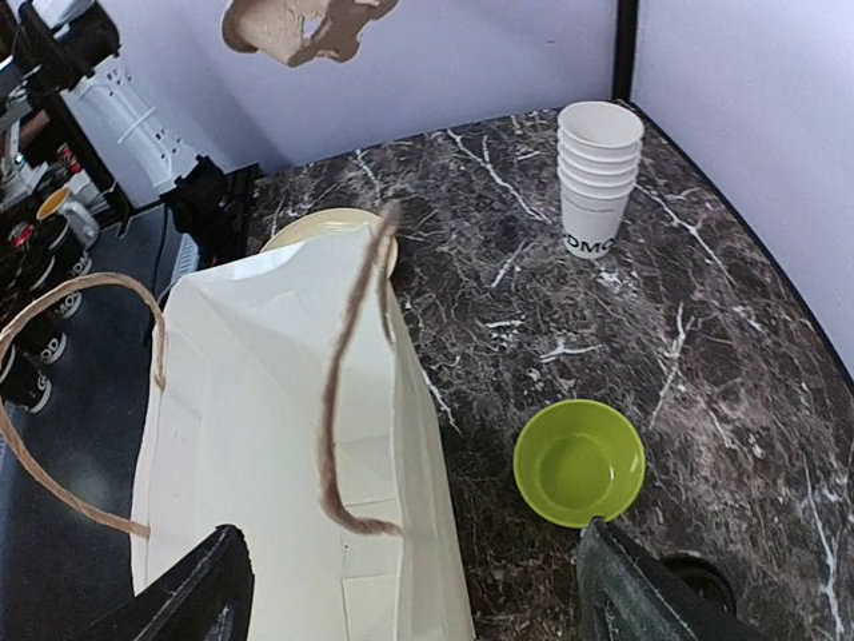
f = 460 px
<question>how far ahead of the gripper tips is the green bowl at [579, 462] along its axis
In centimetres, please.</question>
<answer>23.2 centimetres</answer>
<question>Need the left-right offset of the green bowl wrt the fingertips. In centimetres, please.</question>
<answer>right: 14.9 centimetres</answer>
